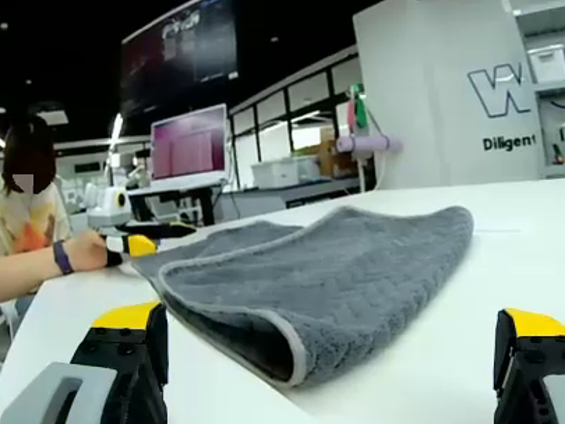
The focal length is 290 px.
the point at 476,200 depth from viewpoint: 23.9 inches
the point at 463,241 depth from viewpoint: 11.3 inches
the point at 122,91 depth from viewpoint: 40.1 inches
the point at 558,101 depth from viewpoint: 58.4 inches
